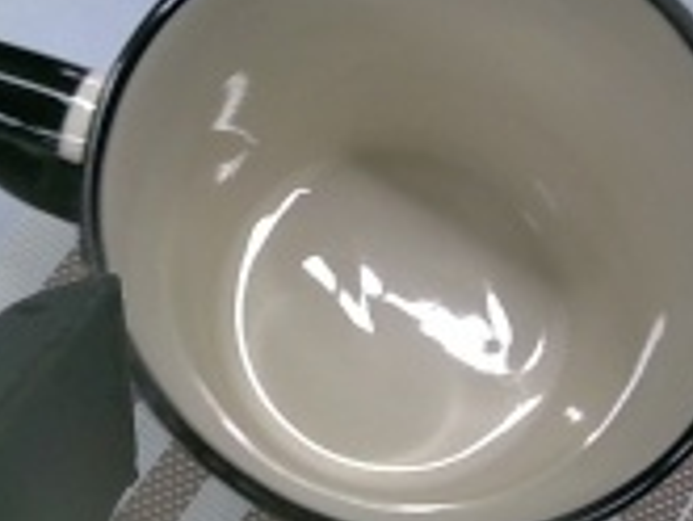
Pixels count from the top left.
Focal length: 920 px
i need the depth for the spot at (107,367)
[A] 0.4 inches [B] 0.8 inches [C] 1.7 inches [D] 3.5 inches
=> D
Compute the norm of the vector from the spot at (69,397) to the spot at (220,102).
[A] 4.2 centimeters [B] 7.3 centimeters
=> B
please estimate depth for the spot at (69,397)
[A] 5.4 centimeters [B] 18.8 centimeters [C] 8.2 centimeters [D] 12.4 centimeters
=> C
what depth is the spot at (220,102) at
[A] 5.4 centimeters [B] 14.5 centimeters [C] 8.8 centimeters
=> B
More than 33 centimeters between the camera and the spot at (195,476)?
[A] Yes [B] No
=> B
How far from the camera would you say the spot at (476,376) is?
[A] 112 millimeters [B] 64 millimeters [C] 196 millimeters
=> C
